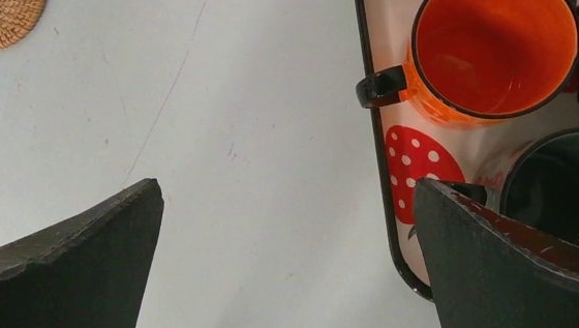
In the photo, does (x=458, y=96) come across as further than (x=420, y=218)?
Yes

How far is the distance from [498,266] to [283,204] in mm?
257

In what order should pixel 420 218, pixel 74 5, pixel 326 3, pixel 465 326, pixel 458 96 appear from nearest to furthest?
pixel 465 326 < pixel 420 218 < pixel 458 96 < pixel 326 3 < pixel 74 5

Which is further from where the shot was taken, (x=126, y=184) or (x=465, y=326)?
(x=126, y=184)

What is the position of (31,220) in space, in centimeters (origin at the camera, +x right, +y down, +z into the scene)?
(-21.6, 4.7, 37.2)

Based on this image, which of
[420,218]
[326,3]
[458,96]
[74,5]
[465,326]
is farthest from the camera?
[74,5]

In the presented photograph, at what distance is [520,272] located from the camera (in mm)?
81

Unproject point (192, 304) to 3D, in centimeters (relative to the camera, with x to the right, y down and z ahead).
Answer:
(-7.5, 10.8, 35.0)

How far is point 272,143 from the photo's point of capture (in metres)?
0.344

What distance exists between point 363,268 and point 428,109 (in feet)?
0.420

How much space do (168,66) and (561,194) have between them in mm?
307

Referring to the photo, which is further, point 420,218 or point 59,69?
point 59,69

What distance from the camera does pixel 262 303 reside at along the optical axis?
0.343 metres

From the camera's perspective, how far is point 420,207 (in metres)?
0.143

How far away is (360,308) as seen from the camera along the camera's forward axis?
33.2cm

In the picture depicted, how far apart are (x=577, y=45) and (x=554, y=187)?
0.363ft

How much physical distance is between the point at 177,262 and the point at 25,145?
0.548ft

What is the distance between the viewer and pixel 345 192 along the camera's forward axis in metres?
0.336

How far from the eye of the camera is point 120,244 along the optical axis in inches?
4.51

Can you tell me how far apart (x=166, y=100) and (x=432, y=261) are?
0.913 ft

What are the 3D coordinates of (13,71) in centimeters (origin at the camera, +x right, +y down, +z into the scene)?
(-24.0, -8.0, 37.9)

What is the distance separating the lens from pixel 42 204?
0.371 m

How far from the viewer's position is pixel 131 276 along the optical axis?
12.3cm
